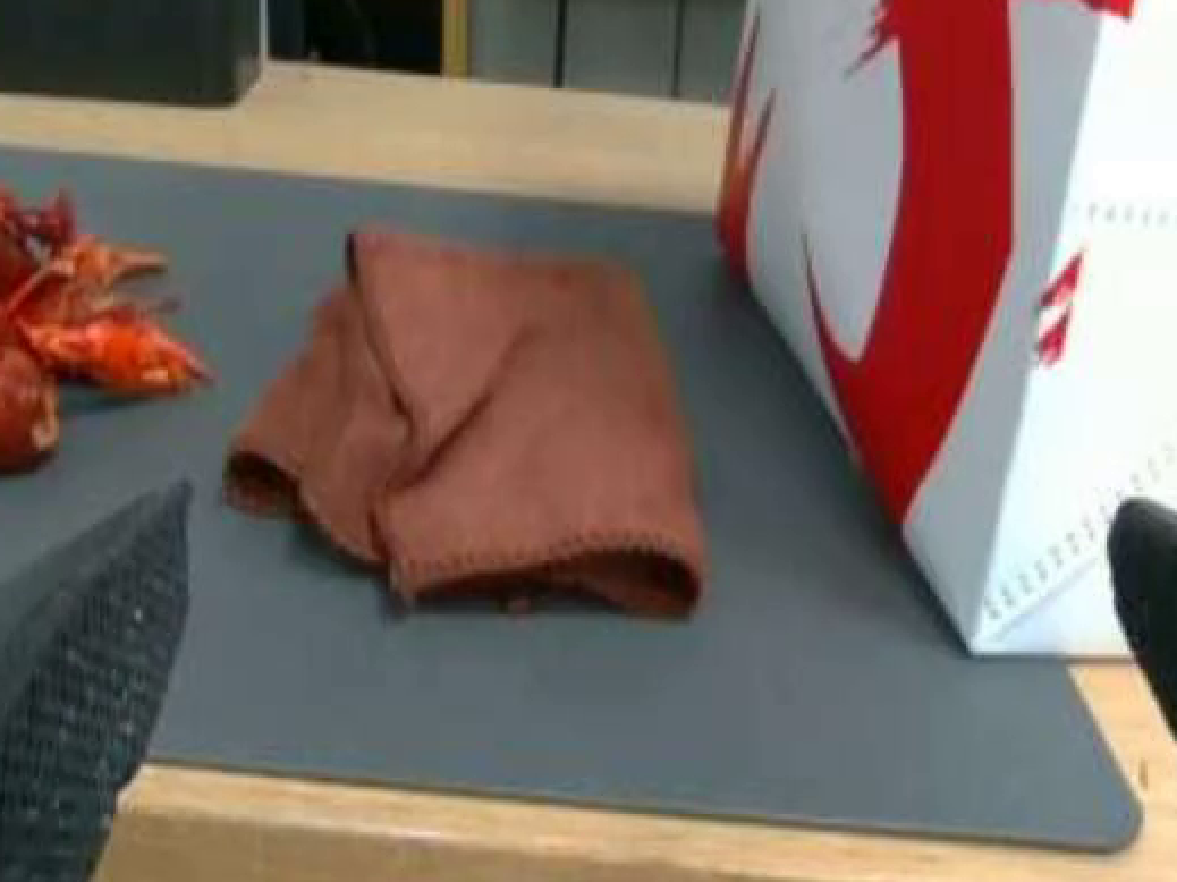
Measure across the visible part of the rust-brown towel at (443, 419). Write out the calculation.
Actual size ≈ 13.8 cm
Edges: (251, 409), (691, 433)
Size in pixels = sqrt((691 - 251)^2 + (433 - 409)^2) = 441 px
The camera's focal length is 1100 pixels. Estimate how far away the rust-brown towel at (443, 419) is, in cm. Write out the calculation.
Depth = focal length * actual size / size in pixels = 1100 * 13.8 / 441 = 34.4 cm
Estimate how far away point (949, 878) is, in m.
0.239
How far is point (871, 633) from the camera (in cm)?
30.6
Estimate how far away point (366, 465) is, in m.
0.313
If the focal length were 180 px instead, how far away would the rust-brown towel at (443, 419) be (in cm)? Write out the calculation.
Depth = focal length * actual size / size in pixels = 180 * 13.8 / 441 = 5.6 cm
